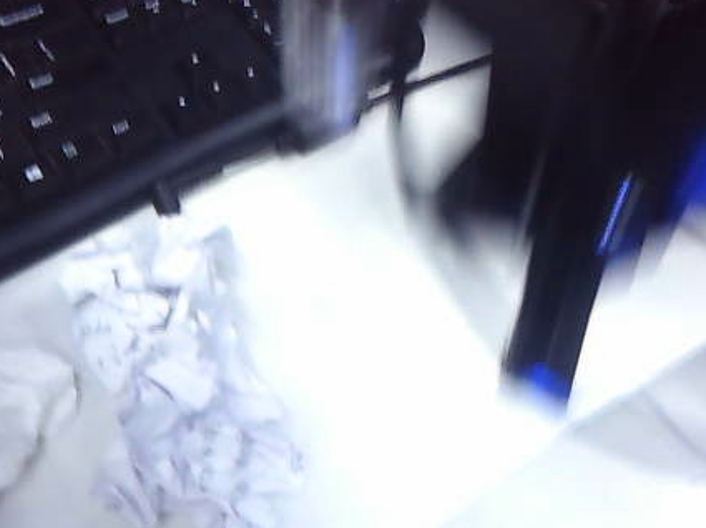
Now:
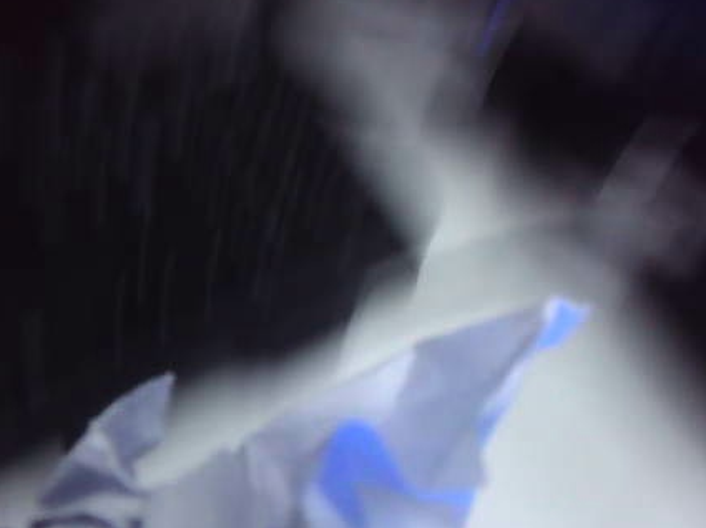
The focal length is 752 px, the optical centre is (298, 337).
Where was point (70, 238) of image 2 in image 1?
[135, 54]
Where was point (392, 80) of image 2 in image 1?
out of view
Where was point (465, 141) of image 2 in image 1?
out of view
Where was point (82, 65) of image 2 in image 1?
out of view
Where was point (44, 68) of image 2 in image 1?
out of view
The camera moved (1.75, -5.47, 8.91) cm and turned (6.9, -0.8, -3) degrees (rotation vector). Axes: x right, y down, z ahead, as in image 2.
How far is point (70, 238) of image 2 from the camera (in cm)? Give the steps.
In image 1: (135, 54)
Lens distortion: small
Corrected for the turn = (135, 54) rotated by (-6.9, 0.8, 3) degrees = (164, 147)
Disparity in x = 164 - 70 = 94 px
Pixels from centre = 164 - 298 = -134 px
Depth = (focal length * move right - pixels from centre * move ahead) / disparity = (752 * 1.75 - (-134) * 8.91) / 94 = (1316 - (-1193.94)) / 94 = 2509.94 / 94 = 26.7 cm
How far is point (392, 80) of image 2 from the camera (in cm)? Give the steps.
In image 1: out of view, so can't triangulate
Depth by eye ≈ 36.4 cm
